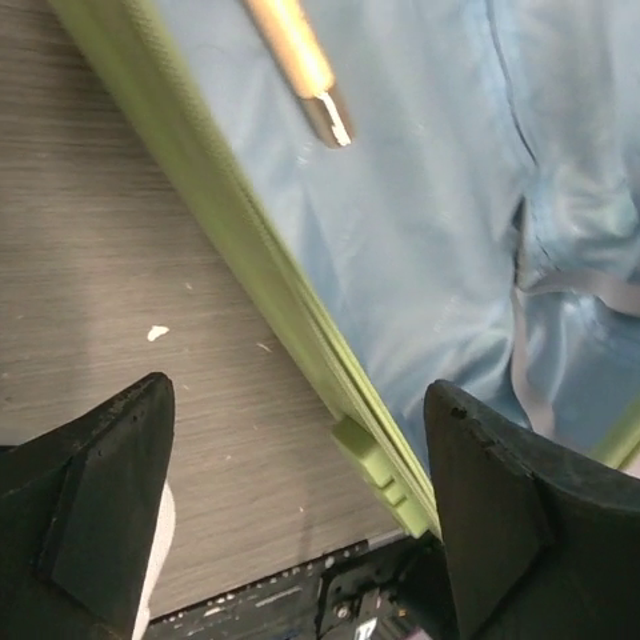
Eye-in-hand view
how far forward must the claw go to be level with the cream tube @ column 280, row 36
About 0.172 meters.
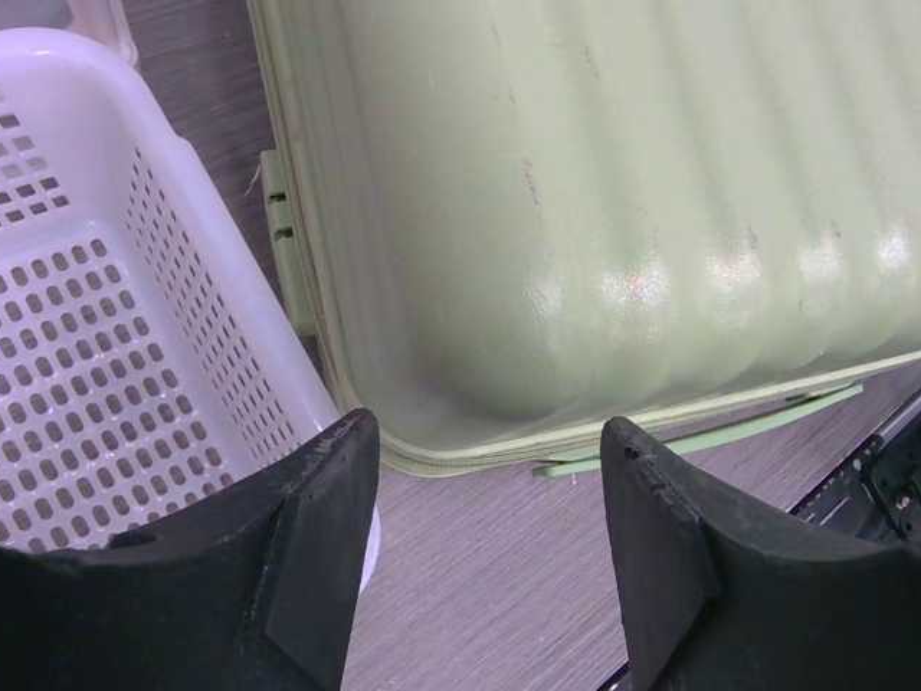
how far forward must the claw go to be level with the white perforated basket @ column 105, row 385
About 0.108 meters.
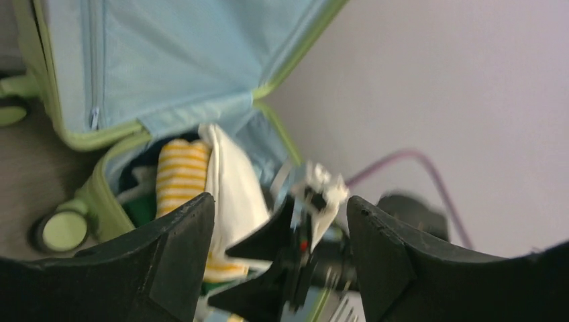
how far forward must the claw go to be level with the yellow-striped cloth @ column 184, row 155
About 0.201 meters.
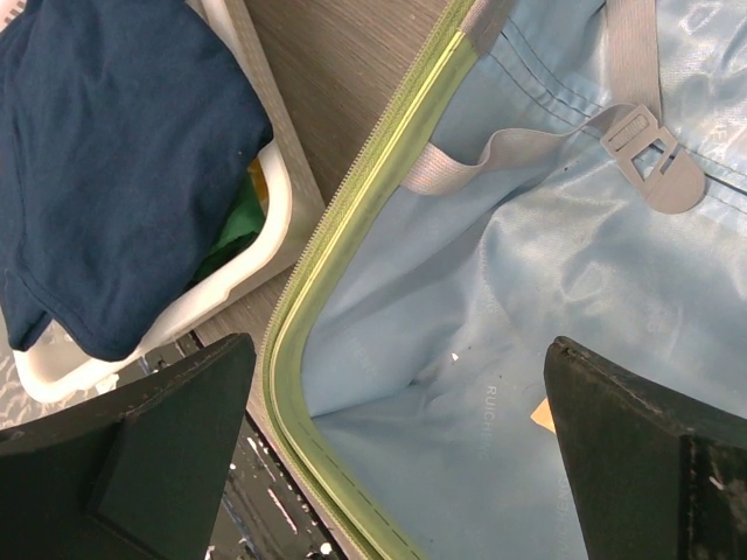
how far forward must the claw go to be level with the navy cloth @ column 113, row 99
About 0.177 meters.
